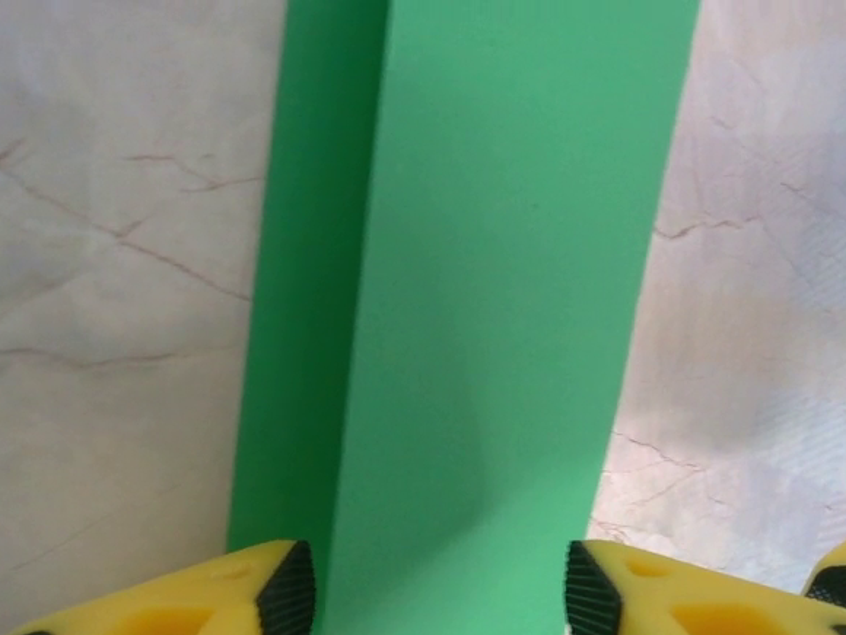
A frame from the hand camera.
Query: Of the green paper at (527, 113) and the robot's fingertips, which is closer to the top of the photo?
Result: The green paper at (527, 113)
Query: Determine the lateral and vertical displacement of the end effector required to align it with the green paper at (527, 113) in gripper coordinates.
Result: 1.7 centimetres right; 6.6 centimetres up
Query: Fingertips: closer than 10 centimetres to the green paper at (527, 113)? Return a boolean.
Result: True
